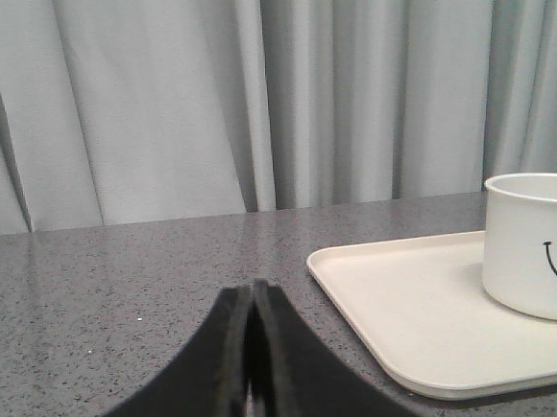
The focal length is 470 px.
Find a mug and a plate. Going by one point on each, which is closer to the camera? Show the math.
Mug: at (522, 240), depth ≈ 31.5 cm
Plate: at (394, 297), depth ≈ 37.0 cm
Compare the depths: 31.5 < 37.0
Answer: mug
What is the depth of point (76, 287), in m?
0.433
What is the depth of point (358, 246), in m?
0.451
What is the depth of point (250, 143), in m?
0.641
